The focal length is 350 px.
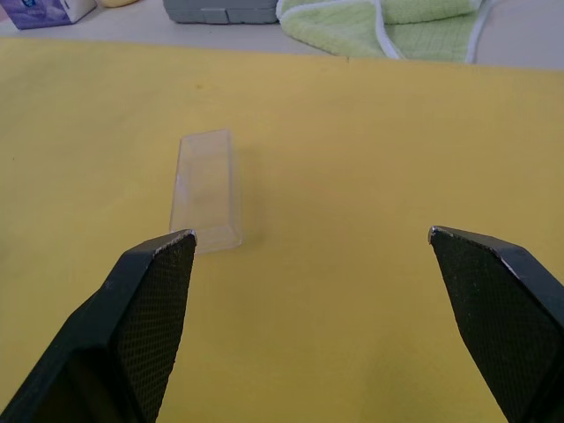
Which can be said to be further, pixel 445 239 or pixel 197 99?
pixel 197 99

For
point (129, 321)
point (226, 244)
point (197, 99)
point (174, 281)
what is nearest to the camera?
point (129, 321)

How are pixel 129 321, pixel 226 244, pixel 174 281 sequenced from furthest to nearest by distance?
pixel 226 244 > pixel 174 281 > pixel 129 321

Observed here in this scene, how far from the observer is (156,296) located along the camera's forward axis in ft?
0.23

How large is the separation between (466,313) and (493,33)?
341 millimetres

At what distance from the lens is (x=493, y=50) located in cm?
30.6

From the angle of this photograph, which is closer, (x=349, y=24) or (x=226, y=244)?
(x=226, y=244)

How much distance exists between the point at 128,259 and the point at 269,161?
0.539 feet

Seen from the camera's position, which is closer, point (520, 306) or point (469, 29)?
point (520, 306)

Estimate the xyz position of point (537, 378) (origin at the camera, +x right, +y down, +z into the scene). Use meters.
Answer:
(0.045, 0.030, 0.061)

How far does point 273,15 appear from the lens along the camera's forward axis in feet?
1.47

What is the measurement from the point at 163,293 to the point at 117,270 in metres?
0.01

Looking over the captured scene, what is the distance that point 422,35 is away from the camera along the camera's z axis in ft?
1.16

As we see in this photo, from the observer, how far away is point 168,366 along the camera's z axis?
77mm

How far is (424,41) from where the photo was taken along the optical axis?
34.2 centimetres

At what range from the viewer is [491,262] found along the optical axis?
73mm

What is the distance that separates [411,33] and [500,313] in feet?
1.21

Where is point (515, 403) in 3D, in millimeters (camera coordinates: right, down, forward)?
(45, 38, 66)

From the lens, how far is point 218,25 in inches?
18.83

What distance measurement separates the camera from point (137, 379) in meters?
0.06

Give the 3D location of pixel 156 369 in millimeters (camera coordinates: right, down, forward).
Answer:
(-26, 33, 70)

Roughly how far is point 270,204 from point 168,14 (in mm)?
447

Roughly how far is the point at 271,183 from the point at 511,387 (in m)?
0.16
